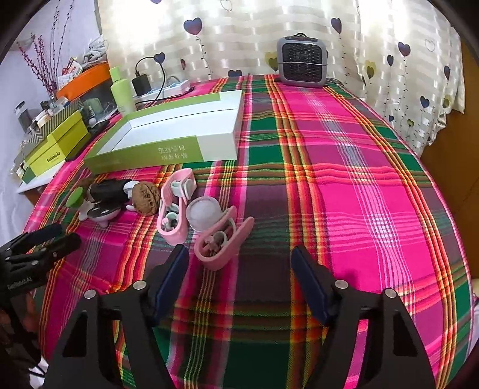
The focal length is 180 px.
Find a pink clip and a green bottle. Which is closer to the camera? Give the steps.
Pink clip: at (230, 246), depth ≈ 12.0 cm
Green bottle: at (120, 88), depth ≈ 32.8 cm
Comparison: 12.0 < 32.8
Answer: pink clip
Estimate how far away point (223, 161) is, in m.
0.197
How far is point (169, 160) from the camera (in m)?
0.204
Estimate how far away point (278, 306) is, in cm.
10.0
